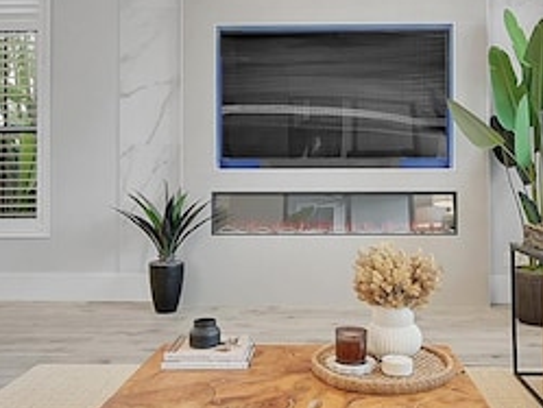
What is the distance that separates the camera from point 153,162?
480cm

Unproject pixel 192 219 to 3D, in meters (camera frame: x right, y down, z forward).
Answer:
(-0.54, 0.09, 4.63)

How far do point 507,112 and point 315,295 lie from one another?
1.81 meters

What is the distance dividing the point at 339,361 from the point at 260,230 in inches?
108

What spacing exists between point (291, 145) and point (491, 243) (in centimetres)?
162

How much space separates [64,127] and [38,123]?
189 millimetres

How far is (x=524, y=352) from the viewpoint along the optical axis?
3432 millimetres

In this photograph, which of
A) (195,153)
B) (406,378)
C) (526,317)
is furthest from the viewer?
(195,153)

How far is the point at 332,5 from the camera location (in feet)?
14.7

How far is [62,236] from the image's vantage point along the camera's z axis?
16.0 ft

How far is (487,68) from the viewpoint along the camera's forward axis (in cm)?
442

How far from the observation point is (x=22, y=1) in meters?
4.80

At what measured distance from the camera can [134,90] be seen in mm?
4769

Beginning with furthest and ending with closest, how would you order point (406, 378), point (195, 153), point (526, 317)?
point (195, 153), point (526, 317), point (406, 378)

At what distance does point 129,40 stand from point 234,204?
1.44m

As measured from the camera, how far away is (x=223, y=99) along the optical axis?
4630mm

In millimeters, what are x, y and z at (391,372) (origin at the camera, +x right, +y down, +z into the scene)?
(345, 471, 1848)

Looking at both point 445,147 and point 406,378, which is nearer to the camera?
point 406,378

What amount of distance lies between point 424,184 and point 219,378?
2.91m

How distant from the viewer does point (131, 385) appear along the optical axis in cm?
192

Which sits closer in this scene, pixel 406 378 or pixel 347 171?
pixel 406 378

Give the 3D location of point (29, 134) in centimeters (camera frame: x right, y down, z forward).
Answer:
(-178, -53, 486)
